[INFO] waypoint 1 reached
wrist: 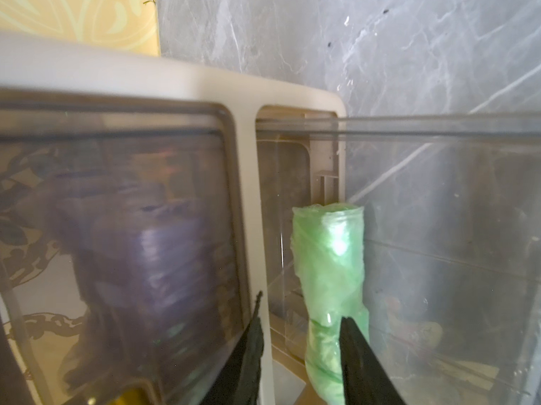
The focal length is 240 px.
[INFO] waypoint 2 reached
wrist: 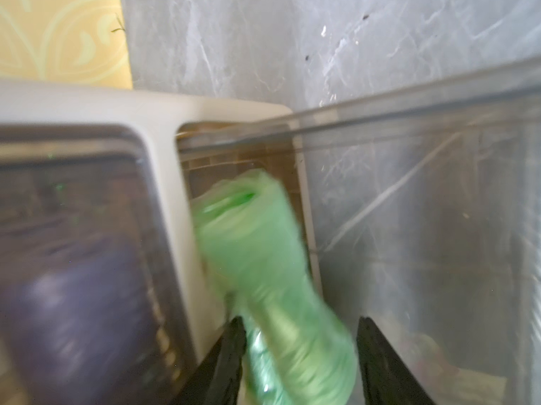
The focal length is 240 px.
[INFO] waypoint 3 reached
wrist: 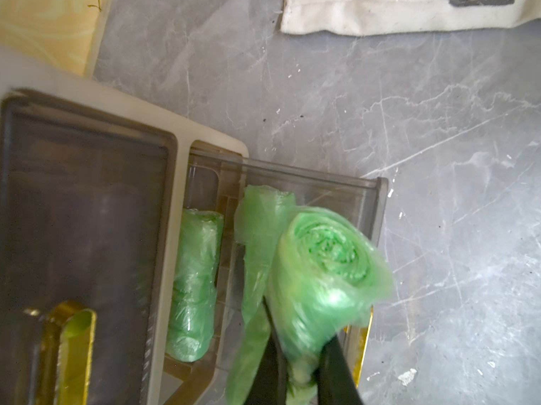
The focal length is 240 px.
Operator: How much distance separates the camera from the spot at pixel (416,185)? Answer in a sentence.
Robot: That's 0.166 meters.
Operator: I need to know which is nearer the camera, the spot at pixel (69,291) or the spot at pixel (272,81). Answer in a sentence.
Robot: The spot at pixel (69,291) is nearer.
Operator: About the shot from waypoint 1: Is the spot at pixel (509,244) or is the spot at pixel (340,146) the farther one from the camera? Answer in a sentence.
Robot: The spot at pixel (340,146) is farther.
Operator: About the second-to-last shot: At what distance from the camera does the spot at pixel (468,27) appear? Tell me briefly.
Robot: Roughly 0.080 meters from the viewpoint.
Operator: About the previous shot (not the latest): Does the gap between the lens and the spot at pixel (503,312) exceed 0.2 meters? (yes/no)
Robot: no
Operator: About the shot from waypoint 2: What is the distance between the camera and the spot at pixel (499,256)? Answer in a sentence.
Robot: The depth is 0.090 meters.
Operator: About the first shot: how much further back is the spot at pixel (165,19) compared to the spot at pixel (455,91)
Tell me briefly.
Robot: About 0.150 meters further away.
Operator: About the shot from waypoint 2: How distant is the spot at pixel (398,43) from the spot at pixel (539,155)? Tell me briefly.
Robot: roughly 0.068 meters
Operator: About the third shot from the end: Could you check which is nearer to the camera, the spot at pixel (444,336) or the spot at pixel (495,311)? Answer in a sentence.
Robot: It looks like the spot at pixel (495,311) is nearer.
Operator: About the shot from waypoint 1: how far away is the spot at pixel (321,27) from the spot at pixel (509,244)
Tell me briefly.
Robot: About 0.147 meters, straight-line.
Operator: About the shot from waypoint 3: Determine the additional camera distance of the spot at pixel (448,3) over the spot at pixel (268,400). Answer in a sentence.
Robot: It's 0.084 meters deeper.
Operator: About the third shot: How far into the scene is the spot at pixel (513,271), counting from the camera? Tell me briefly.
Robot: Approximately 0.146 meters.
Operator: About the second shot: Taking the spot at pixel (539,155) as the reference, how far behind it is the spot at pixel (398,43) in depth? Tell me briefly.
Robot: Estimated 0.021 meters.
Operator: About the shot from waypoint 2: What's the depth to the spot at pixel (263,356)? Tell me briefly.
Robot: Close to 0.094 meters.
